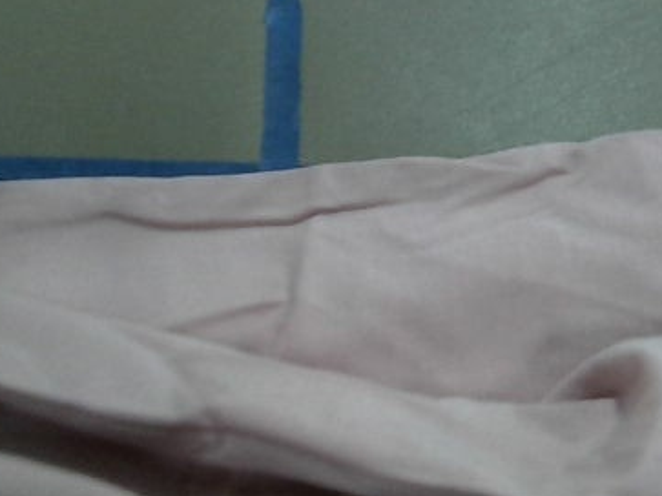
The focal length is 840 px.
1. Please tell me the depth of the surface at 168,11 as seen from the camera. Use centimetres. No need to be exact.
24 cm
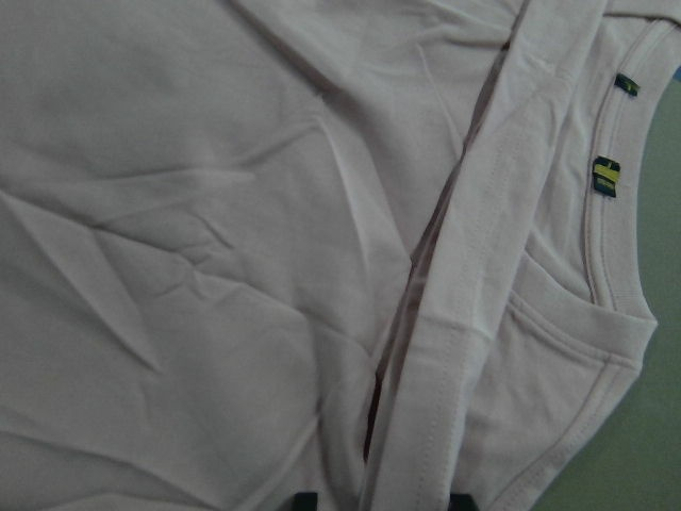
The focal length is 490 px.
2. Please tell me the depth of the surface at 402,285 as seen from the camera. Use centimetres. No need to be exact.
18 cm
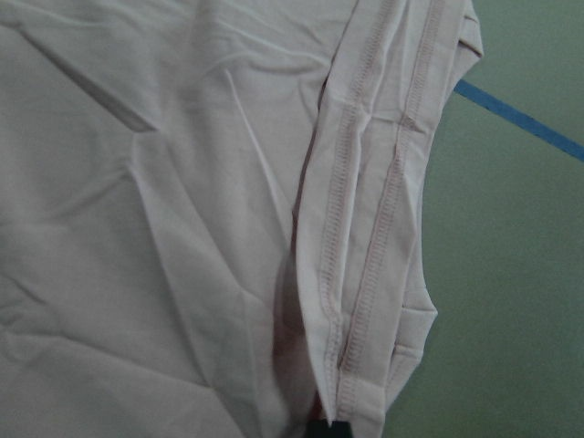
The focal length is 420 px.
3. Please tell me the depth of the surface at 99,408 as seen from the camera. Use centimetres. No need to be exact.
15 cm
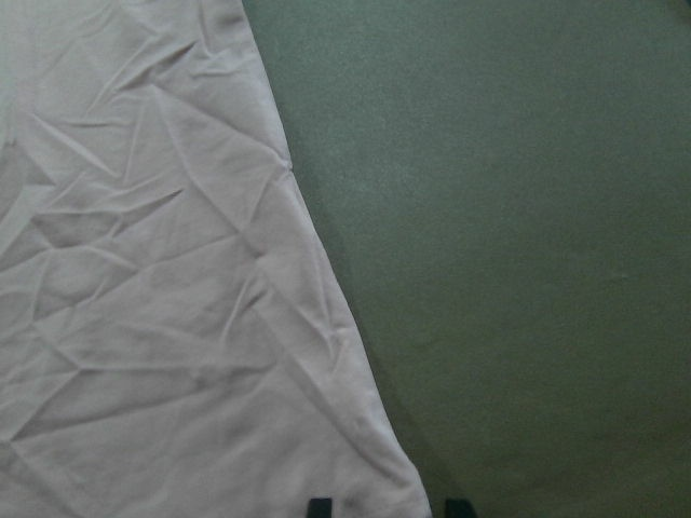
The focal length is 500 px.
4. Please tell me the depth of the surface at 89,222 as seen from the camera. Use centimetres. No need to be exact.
20 cm
